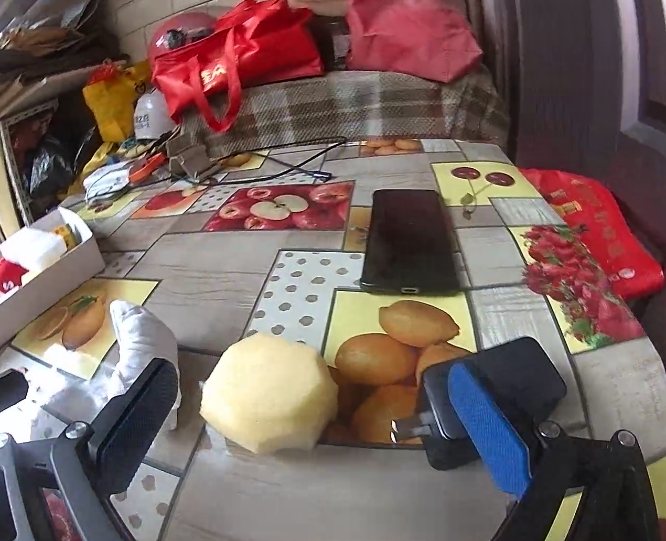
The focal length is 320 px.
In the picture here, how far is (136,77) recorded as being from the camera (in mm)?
741

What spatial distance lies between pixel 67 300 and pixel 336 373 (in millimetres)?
287

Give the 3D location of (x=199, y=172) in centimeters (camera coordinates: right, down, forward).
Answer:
(-21.4, -15.8, 47.2)

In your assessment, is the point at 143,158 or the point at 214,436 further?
the point at 143,158

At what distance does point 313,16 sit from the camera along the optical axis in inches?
23.49

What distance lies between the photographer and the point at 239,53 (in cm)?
52.9

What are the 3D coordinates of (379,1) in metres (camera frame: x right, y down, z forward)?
(0.098, -0.509, 0.453)

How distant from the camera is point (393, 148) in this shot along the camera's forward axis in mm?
474

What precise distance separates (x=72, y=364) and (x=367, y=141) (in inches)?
19.95

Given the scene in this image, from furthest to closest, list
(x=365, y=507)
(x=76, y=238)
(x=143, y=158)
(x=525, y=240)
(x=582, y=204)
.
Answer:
(x=143, y=158), (x=582, y=204), (x=76, y=238), (x=525, y=240), (x=365, y=507)

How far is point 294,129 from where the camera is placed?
25.11 inches

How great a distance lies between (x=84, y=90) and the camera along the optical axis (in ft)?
2.082

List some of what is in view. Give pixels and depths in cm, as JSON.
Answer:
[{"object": "sponge", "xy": [271, 400], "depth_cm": 13.5}, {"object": "folded cloth", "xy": [143, 346], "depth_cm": 15.2}, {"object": "phone", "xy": [408, 240], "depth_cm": 27.1}, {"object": "table", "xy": [317, 514], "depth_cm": 11.4}, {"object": "charger", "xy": [525, 375], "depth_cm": 12.1}]

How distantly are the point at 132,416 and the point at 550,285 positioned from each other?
0.849 feet

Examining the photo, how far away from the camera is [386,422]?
151 mm

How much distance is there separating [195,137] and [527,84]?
74.4 cm

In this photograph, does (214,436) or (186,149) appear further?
(186,149)

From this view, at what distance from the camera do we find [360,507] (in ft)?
0.378
